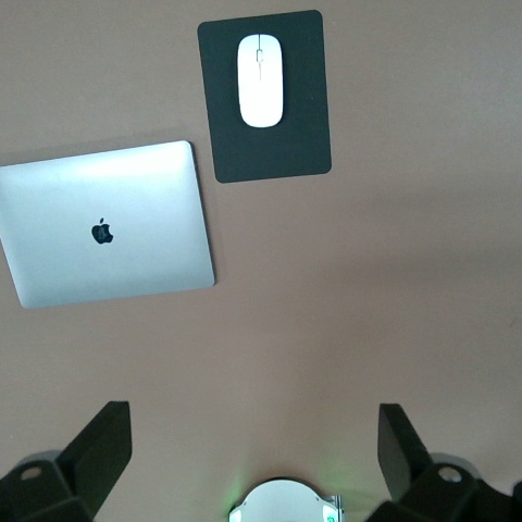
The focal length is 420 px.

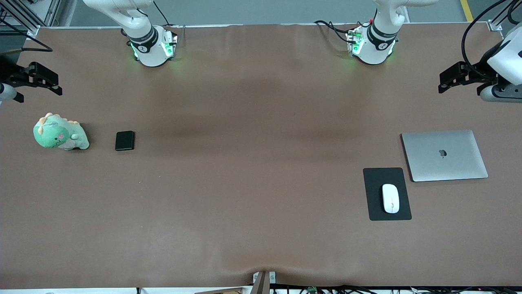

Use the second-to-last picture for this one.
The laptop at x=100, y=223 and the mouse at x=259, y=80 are 11.8 inches apart.
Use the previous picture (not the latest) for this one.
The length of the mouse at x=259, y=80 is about 4.5 inches.
